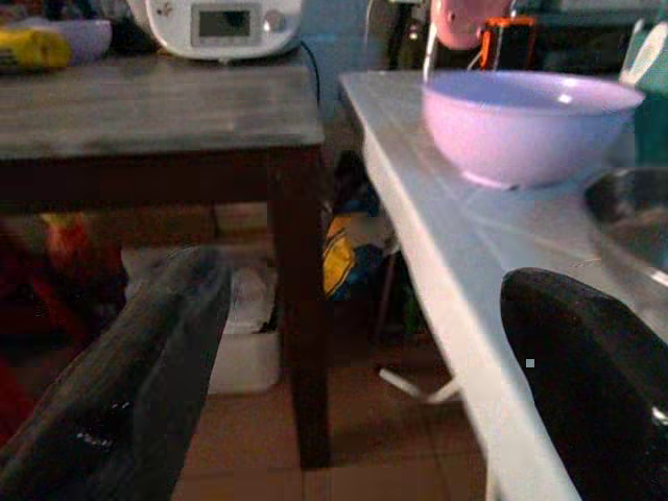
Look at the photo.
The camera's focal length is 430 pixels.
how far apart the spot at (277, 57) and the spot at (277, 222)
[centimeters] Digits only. 43.3
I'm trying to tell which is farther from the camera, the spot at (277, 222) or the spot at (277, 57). spot at (277, 57)
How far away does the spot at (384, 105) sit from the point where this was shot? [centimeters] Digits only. 52.7
